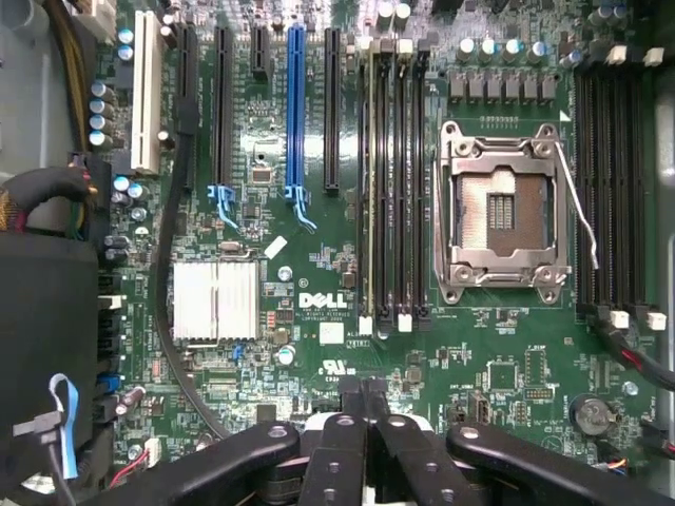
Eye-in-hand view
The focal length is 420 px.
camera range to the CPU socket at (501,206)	0.233 metres.
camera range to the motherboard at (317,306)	0.232 metres.
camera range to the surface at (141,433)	0.229 metres.
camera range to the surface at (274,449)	0.094 metres.
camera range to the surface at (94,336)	0.203 metres.
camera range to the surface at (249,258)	0.232 metres.
